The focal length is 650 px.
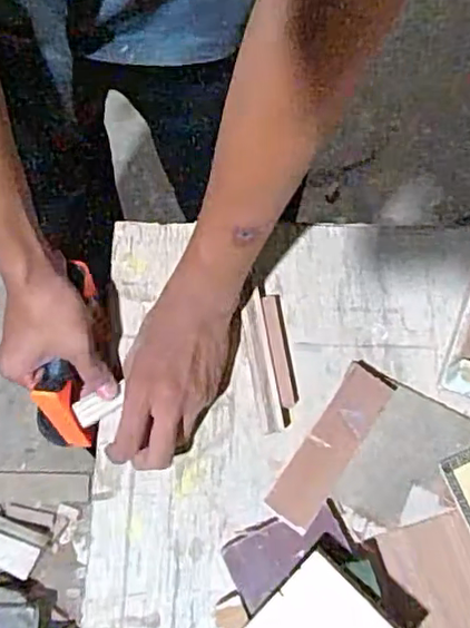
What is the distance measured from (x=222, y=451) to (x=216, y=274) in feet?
0.53

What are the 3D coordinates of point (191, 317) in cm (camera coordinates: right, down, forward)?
(-3.4, 0.3, 49.8)

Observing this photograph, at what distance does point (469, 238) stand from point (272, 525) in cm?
32.3

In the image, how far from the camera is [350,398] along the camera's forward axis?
536mm

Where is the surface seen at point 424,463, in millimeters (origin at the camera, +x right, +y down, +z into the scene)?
(152, 120, 531)

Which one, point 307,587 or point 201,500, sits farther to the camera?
point 201,500

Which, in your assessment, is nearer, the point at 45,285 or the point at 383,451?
the point at 45,285

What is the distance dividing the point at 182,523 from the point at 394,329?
0.25 meters

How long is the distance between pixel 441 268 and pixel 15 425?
91.1 centimetres

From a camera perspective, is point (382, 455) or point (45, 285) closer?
point (45, 285)

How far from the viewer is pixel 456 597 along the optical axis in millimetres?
514

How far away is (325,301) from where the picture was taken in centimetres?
59.2

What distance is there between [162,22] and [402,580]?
0.45m

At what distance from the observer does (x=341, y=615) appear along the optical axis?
46.0cm

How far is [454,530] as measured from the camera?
52.3 cm

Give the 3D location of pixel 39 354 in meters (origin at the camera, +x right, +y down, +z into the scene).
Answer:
(-0.152, 0.031, 0.500)

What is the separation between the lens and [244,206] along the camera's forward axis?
0.41 m

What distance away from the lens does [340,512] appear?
52.9cm

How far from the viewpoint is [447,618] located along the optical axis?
20.14 inches

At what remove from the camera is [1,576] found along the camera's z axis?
1.13 meters

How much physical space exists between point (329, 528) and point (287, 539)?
35mm
